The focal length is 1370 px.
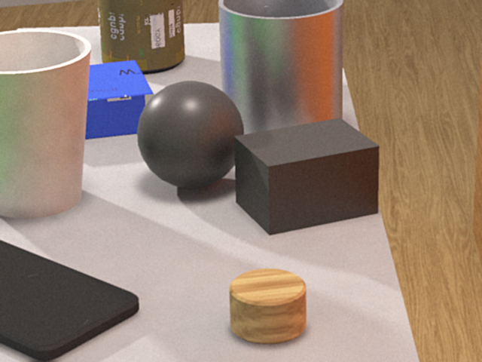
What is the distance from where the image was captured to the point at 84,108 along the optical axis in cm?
81.8

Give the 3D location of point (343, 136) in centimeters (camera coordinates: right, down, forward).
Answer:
(6.1, -2.7, 81.6)

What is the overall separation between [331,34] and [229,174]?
11.2 cm

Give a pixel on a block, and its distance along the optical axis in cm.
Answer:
(306, 175), 78.8 cm

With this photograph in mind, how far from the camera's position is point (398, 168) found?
3032 mm

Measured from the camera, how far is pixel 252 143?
80.8 cm

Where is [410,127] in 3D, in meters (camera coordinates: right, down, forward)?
(0.405, -0.128, 3.261)

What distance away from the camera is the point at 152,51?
3.448 feet

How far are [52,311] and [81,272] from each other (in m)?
0.04

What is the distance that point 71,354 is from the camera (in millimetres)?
675

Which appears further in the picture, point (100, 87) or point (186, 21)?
point (186, 21)

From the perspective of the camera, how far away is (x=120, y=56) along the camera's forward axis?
1055 mm

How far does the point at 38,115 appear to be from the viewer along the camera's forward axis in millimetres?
789

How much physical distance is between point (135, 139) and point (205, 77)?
135mm

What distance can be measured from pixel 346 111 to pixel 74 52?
0.746 ft

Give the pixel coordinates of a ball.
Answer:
(189, 133)

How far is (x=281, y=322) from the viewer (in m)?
0.67

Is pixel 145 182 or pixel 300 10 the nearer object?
pixel 145 182
